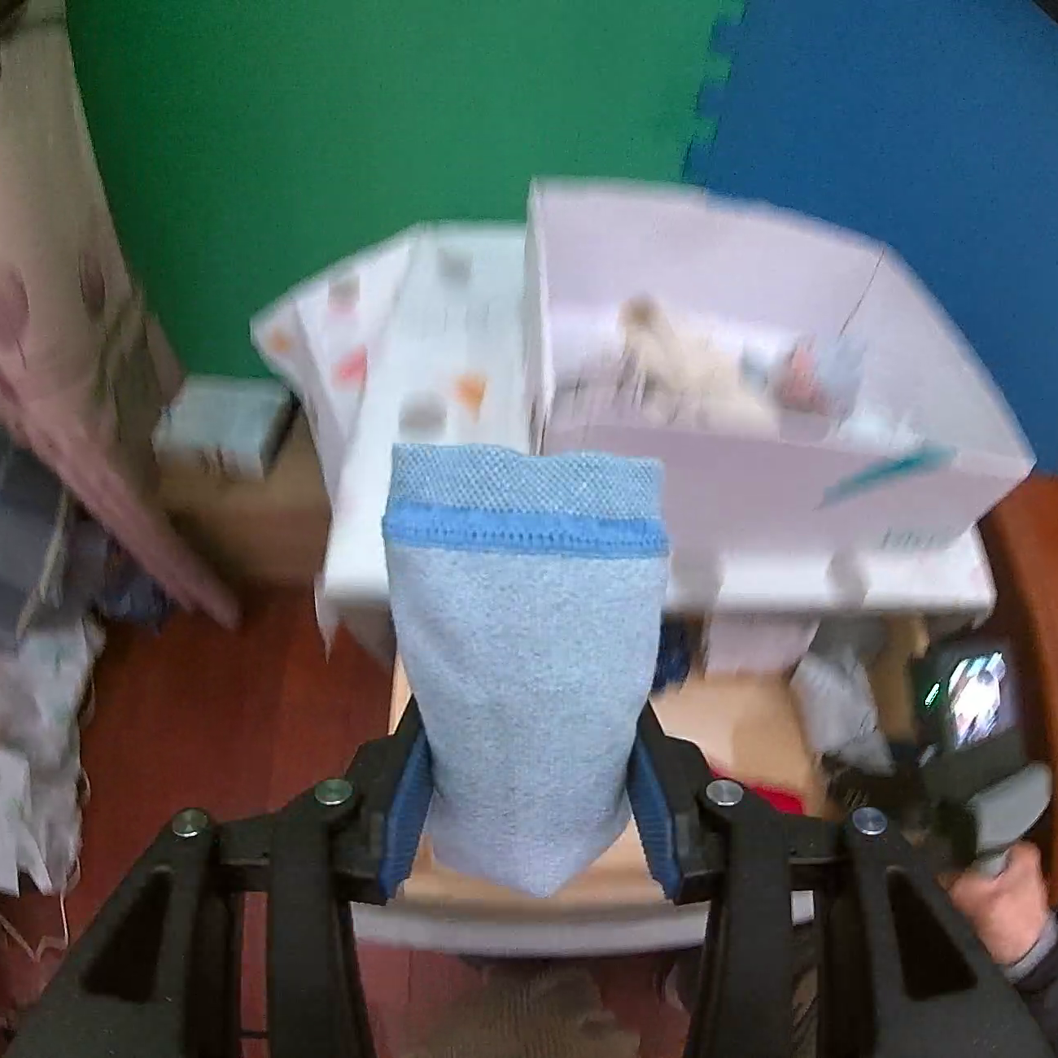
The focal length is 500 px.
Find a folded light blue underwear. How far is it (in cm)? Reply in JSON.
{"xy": [522, 650], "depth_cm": 8.0}
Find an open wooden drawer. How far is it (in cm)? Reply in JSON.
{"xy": [747, 706], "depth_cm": 37.8}
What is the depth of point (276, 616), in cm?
73.8
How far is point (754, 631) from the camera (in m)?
0.347
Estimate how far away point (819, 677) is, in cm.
33.2
